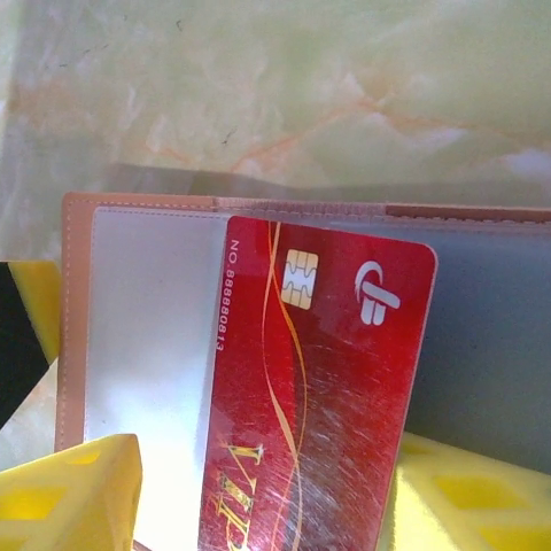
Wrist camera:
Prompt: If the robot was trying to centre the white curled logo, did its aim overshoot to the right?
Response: no

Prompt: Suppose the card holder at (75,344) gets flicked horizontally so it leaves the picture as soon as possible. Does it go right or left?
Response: left

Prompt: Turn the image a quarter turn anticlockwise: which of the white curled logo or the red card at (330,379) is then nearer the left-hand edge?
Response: the white curled logo

